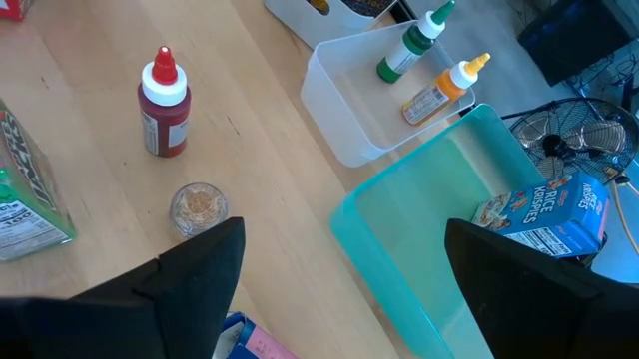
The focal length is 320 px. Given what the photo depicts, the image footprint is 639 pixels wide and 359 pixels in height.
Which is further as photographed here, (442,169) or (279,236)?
(442,169)

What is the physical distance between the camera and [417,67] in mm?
472

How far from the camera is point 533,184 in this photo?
1.298ft

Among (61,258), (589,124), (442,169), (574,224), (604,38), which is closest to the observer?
(61,258)

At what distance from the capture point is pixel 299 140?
1.149 feet

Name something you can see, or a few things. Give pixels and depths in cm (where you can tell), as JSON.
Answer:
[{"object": "small glass jar", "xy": [200, 208]}, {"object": "red bottle", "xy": [164, 103], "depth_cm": 21.5}]

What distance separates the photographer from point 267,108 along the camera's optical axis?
348 mm

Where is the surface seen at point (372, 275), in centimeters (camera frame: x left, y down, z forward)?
(-5.1, 9.2, 30.1)

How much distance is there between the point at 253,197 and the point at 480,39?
241.7 cm

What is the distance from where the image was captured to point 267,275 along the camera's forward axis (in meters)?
0.287

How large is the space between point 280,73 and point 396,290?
26.0 centimetres

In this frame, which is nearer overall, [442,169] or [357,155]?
[357,155]

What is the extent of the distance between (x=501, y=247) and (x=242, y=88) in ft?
1.027

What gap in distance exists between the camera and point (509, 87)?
212.5 cm

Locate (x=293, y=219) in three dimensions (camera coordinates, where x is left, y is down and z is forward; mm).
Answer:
(24, 41, 316)

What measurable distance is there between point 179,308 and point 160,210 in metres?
0.229

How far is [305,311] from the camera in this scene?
0.289 metres

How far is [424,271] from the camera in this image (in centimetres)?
35.5
